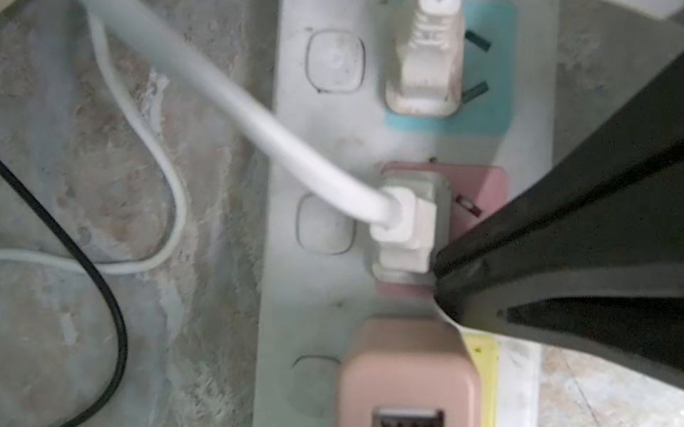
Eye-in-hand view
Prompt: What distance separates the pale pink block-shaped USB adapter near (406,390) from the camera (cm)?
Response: 8.1

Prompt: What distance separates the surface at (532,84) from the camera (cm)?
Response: 12.0

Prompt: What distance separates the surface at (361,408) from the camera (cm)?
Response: 8.2

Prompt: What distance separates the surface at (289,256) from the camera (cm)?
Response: 13.5

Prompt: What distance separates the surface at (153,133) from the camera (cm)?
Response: 17.4

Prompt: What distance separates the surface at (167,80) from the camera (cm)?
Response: 17.4

